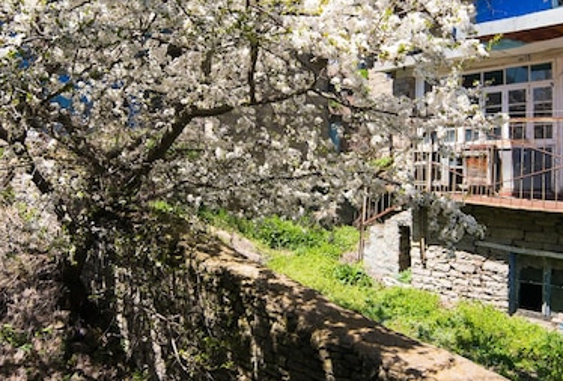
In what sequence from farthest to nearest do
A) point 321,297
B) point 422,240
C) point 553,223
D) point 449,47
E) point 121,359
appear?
point 422,240 > point 553,223 > point 121,359 > point 321,297 > point 449,47

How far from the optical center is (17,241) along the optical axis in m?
6.46

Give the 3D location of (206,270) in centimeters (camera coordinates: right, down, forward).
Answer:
(-89, 95, 642)

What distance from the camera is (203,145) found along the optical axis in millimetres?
6495

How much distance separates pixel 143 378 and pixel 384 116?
4.58 meters

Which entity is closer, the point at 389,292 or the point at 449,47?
the point at 449,47

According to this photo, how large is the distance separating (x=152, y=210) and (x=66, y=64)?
2.81m

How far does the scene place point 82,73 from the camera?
439 cm

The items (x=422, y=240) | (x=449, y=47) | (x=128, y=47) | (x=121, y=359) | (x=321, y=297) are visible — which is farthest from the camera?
(x=422, y=240)

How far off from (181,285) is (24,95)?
313cm

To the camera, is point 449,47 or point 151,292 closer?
point 449,47

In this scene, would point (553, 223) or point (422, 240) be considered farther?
point (422, 240)

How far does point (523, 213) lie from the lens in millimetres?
9287

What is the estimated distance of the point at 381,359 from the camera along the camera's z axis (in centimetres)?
449

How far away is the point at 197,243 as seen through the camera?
719 cm

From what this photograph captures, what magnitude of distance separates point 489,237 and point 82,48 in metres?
7.95

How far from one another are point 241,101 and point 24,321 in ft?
13.4

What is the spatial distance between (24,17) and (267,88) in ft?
9.23

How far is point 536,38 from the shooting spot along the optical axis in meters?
9.18

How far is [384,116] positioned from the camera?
4.96 meters

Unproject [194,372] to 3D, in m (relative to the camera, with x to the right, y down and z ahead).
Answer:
(-0.99, 2.08, 6.19)

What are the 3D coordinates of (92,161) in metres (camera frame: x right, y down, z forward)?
(-2.03, -0.31, 5.68)

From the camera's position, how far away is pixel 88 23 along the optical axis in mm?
3846
